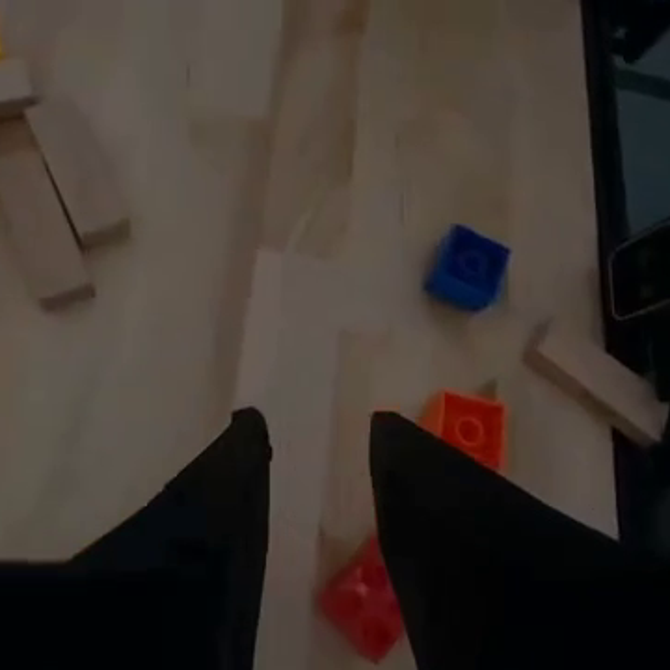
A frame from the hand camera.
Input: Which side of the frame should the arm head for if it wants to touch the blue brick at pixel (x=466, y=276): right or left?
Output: right
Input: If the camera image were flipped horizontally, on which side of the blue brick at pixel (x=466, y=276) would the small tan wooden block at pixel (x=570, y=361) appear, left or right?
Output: left
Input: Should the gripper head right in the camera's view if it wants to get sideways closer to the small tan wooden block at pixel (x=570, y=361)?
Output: yes
